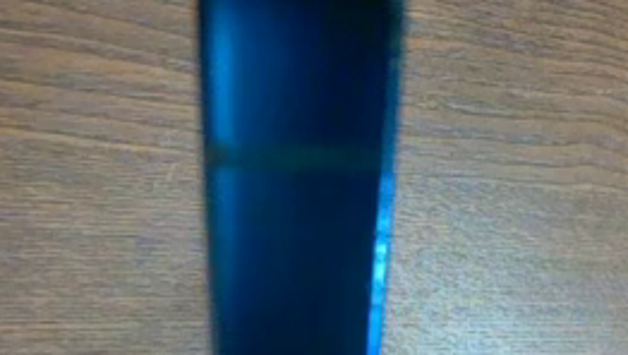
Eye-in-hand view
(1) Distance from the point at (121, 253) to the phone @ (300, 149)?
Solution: 18 cm
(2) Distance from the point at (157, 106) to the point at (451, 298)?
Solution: 13 cm
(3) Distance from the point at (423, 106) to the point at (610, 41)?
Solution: 8 cm
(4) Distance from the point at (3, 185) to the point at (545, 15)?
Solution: 17 cm
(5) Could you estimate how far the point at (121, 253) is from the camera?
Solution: 22 cm
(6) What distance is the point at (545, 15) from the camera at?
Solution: 26 cm
